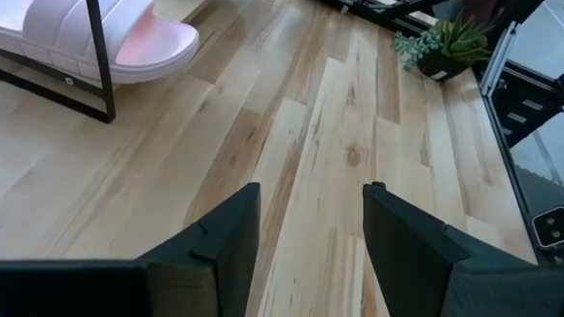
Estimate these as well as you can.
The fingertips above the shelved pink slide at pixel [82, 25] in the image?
No.
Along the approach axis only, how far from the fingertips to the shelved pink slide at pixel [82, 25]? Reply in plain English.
About 18.4 centimeters along the axis.
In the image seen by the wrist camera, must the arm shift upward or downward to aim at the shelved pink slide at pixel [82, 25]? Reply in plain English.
Go up to aim at the shelved pink slide at pixel [82, 25].
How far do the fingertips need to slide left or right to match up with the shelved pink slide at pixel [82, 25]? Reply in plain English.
For the shelved pink slide at pixel [82, 25]: 18.5 centimeters left.
